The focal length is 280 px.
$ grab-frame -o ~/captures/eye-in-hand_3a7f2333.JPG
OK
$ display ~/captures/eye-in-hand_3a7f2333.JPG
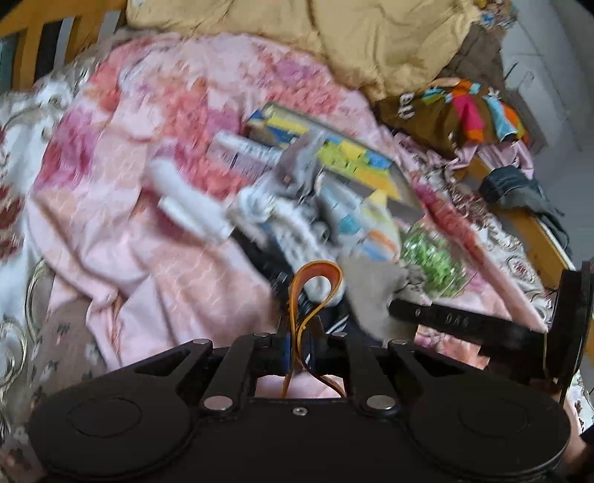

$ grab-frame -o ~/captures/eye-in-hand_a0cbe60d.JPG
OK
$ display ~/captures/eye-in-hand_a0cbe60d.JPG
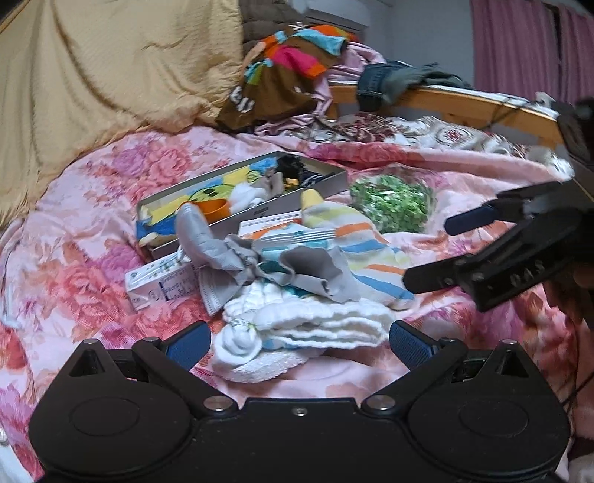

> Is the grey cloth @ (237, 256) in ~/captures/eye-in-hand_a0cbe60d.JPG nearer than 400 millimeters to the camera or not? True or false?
true
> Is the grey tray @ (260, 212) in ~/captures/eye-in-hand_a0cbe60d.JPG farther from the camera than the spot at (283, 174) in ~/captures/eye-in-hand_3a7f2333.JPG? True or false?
true
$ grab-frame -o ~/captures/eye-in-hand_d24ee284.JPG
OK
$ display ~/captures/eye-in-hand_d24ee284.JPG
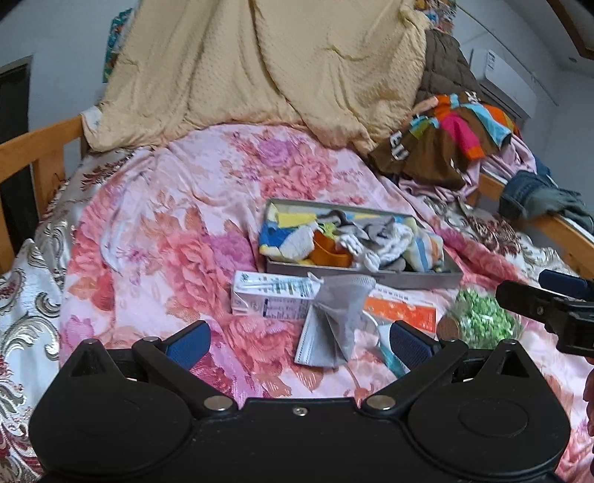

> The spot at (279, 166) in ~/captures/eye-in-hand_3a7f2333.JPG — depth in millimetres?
about 299 millimeters
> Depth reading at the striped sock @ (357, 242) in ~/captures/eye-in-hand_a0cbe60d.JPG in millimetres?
about 275 millimeters
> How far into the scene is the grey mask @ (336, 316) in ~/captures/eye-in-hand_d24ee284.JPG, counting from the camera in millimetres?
about 256 millimeters
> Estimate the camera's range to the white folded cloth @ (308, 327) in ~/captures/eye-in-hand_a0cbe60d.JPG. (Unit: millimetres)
about 168 millimeters
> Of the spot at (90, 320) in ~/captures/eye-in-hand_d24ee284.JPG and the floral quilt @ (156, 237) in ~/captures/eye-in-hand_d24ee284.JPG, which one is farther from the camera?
the floral quilt @ (156, 237) in ~/captures/eye-in-hand_d24ee284.JPG
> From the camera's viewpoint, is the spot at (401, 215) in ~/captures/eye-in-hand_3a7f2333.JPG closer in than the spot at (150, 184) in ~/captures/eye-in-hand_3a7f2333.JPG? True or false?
false
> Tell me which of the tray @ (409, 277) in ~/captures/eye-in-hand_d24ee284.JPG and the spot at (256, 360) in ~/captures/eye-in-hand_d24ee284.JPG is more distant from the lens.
the tray @ (409, 277) in ~/captures/eye-in-hand_d24ee284.JPG
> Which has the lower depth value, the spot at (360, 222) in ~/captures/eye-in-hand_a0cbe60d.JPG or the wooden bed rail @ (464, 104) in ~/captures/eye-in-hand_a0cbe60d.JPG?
the spot at (360, 222) in ~/captures/eye-in-hand_a0cbe60d.JPG
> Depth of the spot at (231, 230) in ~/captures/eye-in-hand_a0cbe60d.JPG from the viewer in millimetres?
about 367 millimeters
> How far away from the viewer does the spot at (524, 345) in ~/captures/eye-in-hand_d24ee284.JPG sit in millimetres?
about 323 millimeters
